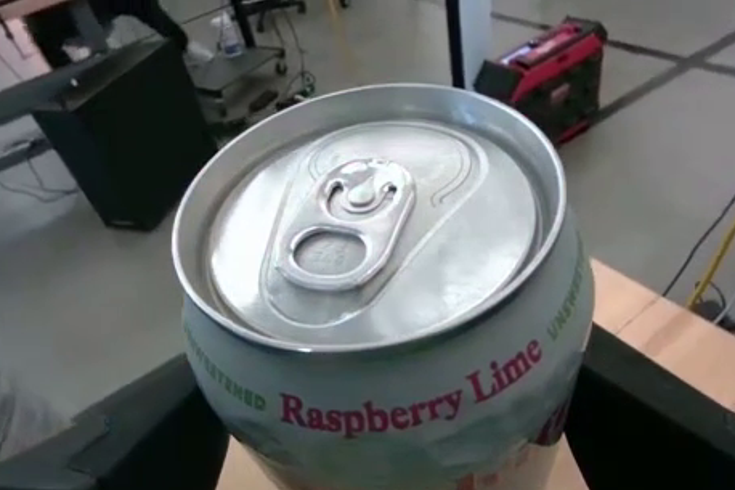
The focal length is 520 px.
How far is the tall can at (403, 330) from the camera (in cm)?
7.7
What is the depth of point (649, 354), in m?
0.374
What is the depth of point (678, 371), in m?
0.361
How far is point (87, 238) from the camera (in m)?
2.266
